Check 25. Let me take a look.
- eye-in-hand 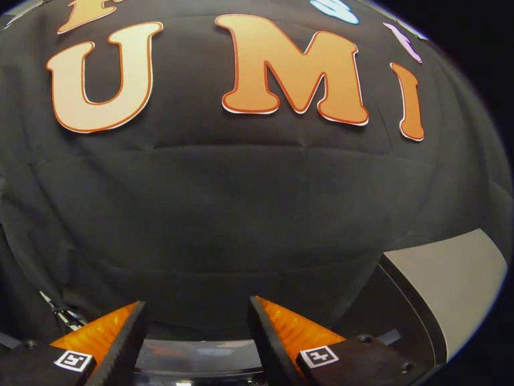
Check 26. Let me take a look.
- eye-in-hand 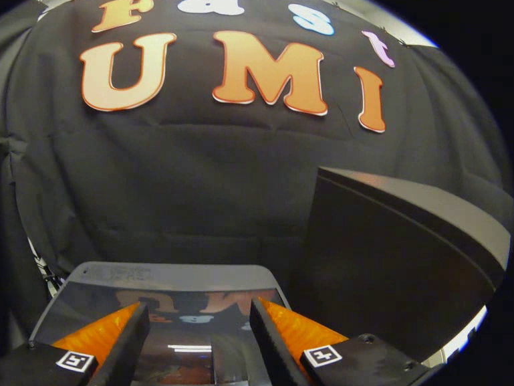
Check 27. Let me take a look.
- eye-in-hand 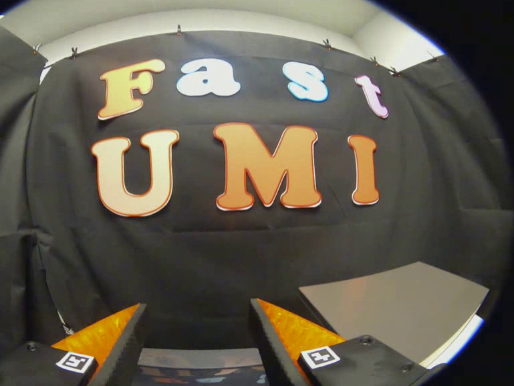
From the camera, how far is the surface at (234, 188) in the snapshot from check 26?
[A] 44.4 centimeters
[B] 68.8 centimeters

B

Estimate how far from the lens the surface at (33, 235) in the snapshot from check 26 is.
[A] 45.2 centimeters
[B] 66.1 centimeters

A

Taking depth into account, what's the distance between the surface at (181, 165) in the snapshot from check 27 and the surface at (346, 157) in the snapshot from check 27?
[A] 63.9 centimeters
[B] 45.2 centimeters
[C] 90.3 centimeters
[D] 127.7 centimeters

A

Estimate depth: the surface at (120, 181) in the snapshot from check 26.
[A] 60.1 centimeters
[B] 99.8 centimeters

A

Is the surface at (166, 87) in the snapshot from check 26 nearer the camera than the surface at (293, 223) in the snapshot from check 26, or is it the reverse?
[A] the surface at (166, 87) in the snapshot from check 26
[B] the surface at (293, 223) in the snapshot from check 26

A

